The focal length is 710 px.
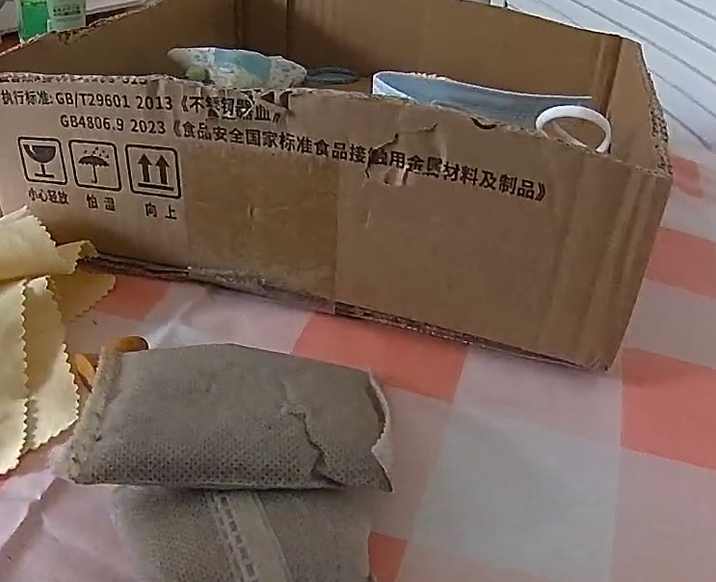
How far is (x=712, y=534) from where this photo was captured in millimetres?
187

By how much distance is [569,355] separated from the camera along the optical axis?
0.235m

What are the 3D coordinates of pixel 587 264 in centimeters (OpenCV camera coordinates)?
(7.0, -1.0, 21.4)

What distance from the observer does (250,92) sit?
21.9 centimetres

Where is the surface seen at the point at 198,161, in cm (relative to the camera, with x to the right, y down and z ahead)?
(-5.2, -4.4, 23.5)

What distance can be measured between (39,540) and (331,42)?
1.216ft

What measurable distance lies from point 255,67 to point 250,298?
14.9cm

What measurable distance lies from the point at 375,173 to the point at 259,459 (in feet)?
0.325

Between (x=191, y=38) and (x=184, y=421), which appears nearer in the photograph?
(x=184, y=421)

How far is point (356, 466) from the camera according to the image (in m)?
0.170

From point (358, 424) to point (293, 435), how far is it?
0.71 inches

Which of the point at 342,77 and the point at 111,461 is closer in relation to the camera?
the point at 111,461

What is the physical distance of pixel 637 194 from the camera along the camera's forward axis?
197mm

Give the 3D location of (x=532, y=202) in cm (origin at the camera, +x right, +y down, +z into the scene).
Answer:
(5.2, -2.7, 21.0)

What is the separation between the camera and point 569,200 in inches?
8.11

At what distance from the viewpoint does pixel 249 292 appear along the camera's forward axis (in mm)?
264

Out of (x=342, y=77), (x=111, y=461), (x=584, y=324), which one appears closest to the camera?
(x=111, y=461)

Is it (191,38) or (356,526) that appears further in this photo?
(191,38)

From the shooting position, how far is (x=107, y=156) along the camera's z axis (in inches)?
9.60

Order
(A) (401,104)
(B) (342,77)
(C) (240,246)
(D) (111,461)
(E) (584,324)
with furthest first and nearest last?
(B) (342,77) > (C) (240,246) > (E) (584,324) > (A) (401,104) > (D) (111,461)

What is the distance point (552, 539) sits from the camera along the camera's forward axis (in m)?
0.183

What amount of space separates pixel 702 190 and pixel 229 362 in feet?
1.092

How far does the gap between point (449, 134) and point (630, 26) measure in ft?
1.783
